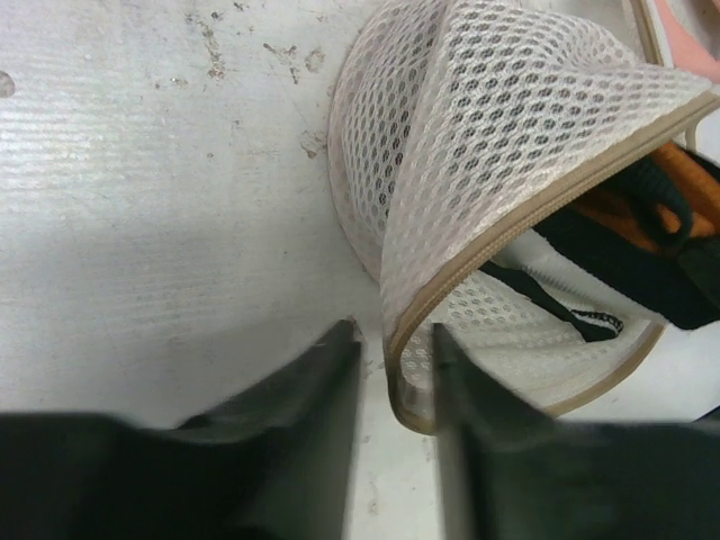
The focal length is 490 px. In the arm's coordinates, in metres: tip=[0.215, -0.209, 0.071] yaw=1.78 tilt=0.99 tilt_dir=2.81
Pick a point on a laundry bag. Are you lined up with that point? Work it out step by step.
Laundry bag: pixel (500, 106)
Going straight down, the gripper lands at: (304, 306)
Offset right in the picture ≈ 0.002 m
Offset up in the picture ≈ 0.060 m
Picture right, in the arm's axes = (cos(yaw), sin(yaw)) = (cos(1.78), sin(1.78)) = (-0.208, 0.978)
Picture up, in the arm's axes = (-sin(yaw), cos(yaw)) = (-0.978, -0.208)
Move = offset right × picture right + offset up × picture up = 0.002 × (-0.208, 0.978) + 0.060 × (-0.978, -0.208) = (-0.059, -0.011) m
Goal = tip + move = (0.215, -0.209) + (-0.059, -0.011) = (0.156, -0.220) m
Length of the move = √((-0.059)² + (-0.011)²) = 0.060 m
Lined up (within 0.02 m)? 0.060 ≥ 0.02, so no
